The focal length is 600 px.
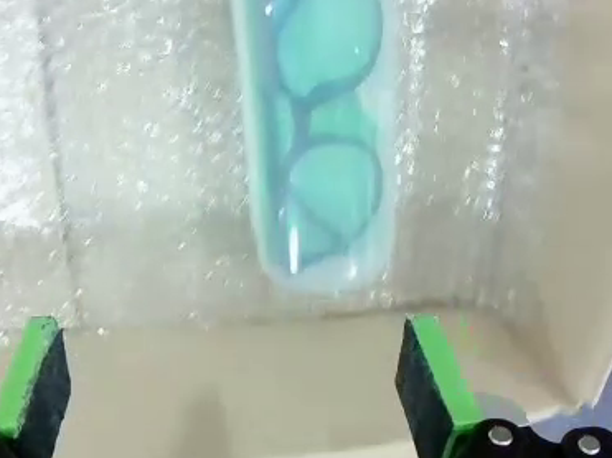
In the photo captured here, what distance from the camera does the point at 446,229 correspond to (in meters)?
0.29

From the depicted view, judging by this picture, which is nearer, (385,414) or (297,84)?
(297,84)

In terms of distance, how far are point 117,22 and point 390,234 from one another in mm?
150

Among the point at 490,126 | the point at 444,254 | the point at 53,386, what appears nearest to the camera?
the point at 53,386

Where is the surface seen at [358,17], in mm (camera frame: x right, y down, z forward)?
(21, -81, 220)

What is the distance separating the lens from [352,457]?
23.6 centimetres

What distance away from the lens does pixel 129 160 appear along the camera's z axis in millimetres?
250

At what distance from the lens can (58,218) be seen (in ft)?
0.84

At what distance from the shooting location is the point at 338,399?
0.843 ft

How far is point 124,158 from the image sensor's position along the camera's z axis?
0.818 ft

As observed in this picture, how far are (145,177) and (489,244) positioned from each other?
17.0 centimetres

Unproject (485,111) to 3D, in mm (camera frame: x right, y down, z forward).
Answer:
(85, -54, 268)

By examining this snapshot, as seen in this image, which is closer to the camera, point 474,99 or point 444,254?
point 474,99

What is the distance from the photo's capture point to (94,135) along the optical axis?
0.794 feet

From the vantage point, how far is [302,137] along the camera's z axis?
233 mm

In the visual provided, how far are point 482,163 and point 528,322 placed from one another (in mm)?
82

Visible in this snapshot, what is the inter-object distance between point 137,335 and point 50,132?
110 mm

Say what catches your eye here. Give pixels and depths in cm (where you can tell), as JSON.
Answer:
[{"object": "mint-green glasses case", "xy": [312, 94]}, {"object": "cardboard box", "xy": [244, 417], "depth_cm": 24.7}]
